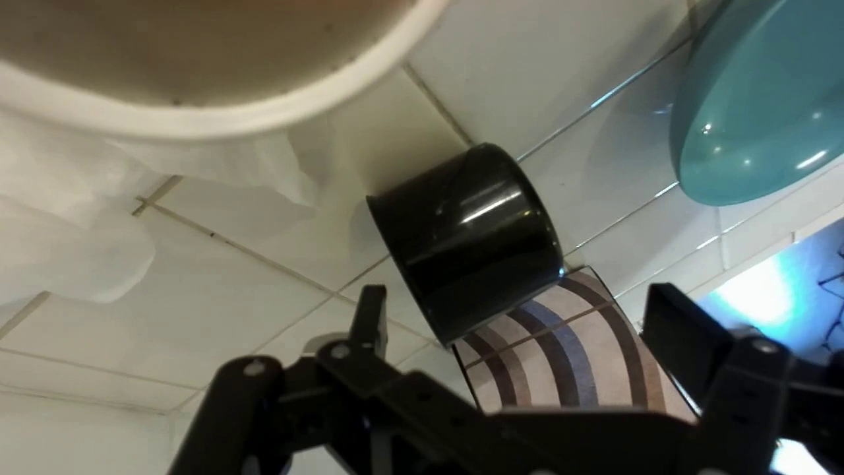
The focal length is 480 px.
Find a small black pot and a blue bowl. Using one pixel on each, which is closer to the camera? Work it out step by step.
Small black pot: at (469, 243), depth: about 18.1 cm
Blue bowl: at (758, 119), depth: about 24.9 cm
Depths: 18.1 < 24.9
Answer: small black pot
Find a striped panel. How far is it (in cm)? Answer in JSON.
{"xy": [573, 359], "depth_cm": 31.2}
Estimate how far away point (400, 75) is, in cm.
18.7
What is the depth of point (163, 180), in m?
0.19
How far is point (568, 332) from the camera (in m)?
0.32
